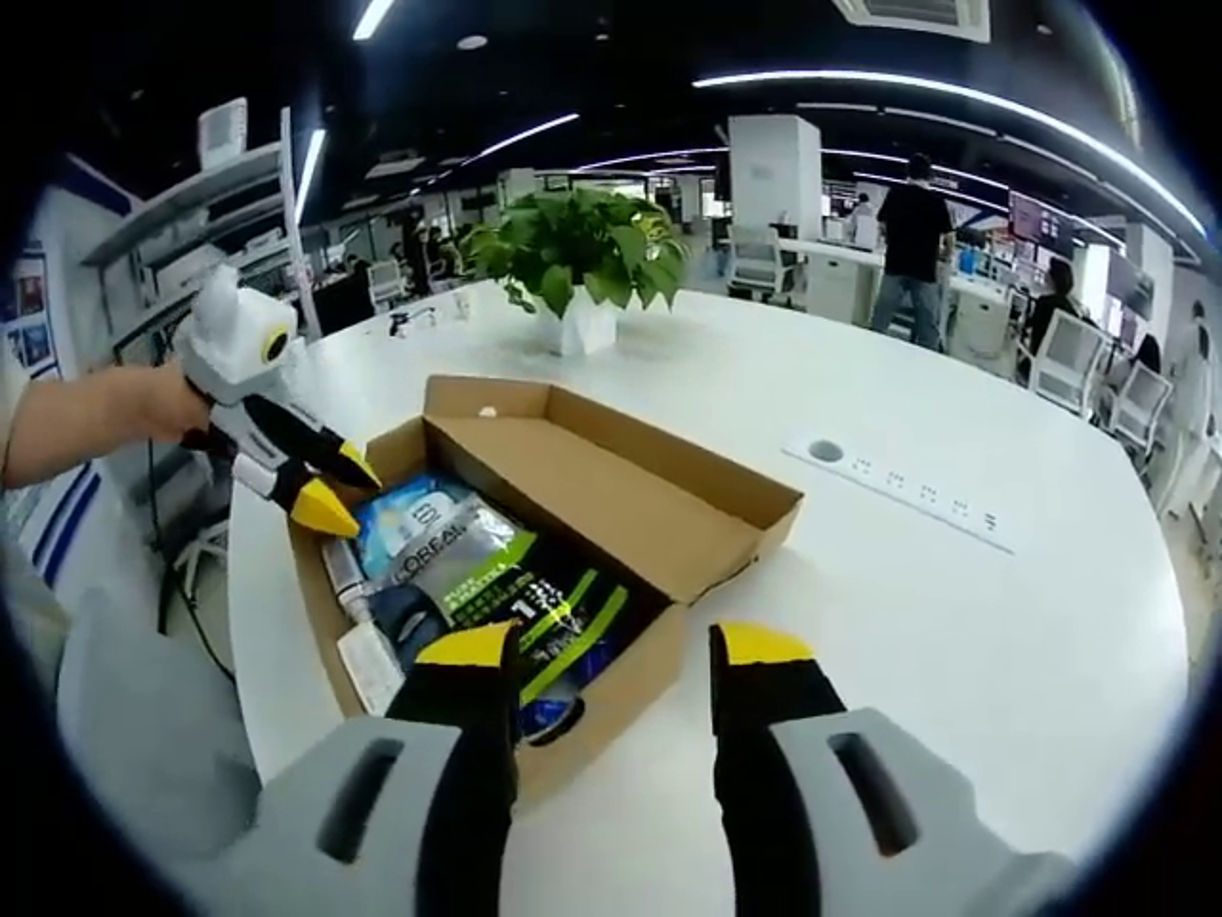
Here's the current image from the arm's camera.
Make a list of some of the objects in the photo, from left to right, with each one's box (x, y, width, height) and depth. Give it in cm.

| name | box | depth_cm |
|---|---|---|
| open cardboard box | [290, 376, 512, 426] | 27.6 |
| white small box | [338, 621, 67, 95] | 16.0 |
| blue plastic packet | [353, 474, 121, 109] | 31.6 |
| white office chair | [369, 260, 40, 53] | 433.7 |
| green potted plant | [464, 189, 223, 166] | 55.4 |
| white office chair | [729, 225, 58, 73] | 282.5 |

